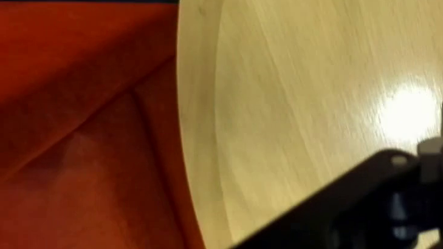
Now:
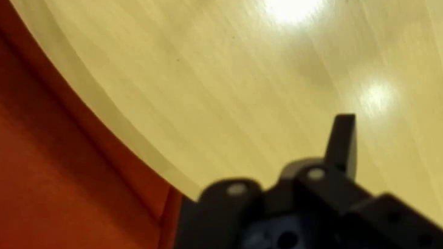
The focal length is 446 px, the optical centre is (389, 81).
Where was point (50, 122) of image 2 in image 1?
out of view
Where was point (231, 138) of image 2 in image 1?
out of view
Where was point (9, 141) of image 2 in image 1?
out of view
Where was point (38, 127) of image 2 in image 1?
out of view
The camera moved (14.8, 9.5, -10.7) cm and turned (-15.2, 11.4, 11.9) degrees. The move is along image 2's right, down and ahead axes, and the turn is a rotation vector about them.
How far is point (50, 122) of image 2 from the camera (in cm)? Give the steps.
Same point in image 1: out of view, so can't triangulate
Depth ≈ 78.2 cm
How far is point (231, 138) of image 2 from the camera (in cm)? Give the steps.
Same point in image 1: out of view, so can't triangulate
Depth ≈ 65.6 cm
